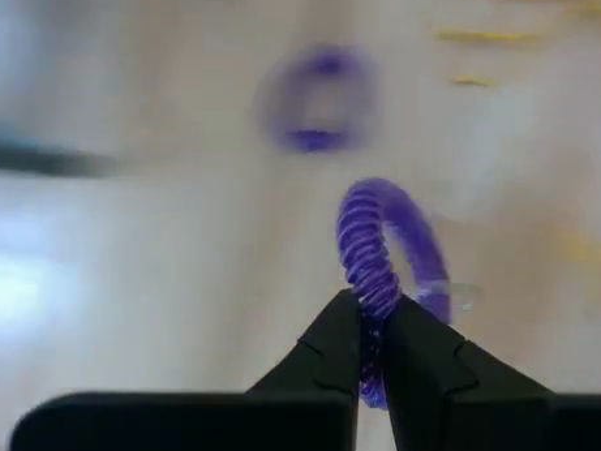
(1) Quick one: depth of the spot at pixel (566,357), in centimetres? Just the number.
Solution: 18.1
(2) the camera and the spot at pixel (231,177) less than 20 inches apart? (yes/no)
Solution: yes
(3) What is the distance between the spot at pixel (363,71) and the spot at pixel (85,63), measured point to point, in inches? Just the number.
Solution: 6.6
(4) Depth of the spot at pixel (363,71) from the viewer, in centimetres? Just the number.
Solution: 20.6
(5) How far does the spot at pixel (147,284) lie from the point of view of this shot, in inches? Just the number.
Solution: 9.9
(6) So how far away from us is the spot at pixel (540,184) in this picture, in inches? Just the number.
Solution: 7.2
